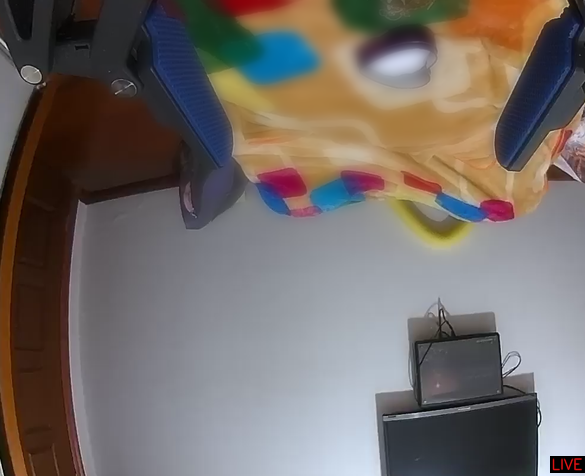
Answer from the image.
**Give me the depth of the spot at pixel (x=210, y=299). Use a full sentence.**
Seen from the camera, the spot at pixel (x=210, y=299) lies at a depth of 1.75 m.

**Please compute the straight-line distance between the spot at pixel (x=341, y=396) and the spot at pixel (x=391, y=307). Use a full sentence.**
The actual distance between the spot at pixel (x=341, y=396) and the spot at pixel (x=391, y=307) is close to 0.46 m.

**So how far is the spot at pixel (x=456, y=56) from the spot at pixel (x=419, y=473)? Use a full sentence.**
The distance separating the spot at pixel (x=456, y=56) and the spot at pixel (x=419, y=473) is roughly 1.57 m.

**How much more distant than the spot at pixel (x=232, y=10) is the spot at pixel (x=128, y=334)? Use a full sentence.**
The depth gap between the spot at pixel (x=232, y=10) and the farther spot at pixel (x=128, y=334) is 1.46 m.

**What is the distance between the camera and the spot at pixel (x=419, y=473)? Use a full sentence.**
In this image, the depth of the spot at pixel (x=419, y=473) is roughly 1.28 m.

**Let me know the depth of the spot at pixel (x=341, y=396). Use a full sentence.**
The range from the camera to the spot at pixel (x=341, y=396) is 1.51 m.

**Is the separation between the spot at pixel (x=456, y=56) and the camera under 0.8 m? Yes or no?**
Yes.

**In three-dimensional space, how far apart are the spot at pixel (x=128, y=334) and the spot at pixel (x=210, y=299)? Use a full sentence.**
The distance of the spot at pixel (x=128, y=334) from the spot at pixel (x=210, y=299) is about 0.54 m.

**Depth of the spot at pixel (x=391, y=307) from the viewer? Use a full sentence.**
The spot at pixel (x=391, y=307) has a depth from the camera of 1.57 m.

